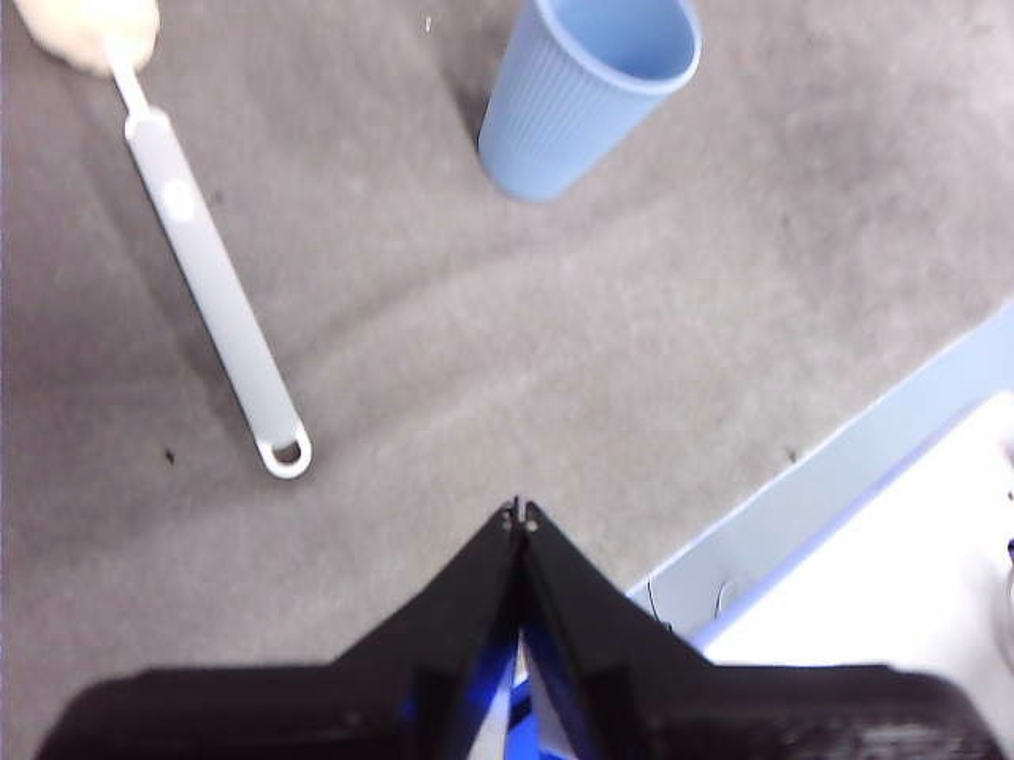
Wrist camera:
**Would the grey handle sit on the left once the photo is rotated through 180 degrees?**
no

**Setting something down next to the cup but not between the grey handle and the cup, which side of the cup should it go, left or right?**
right

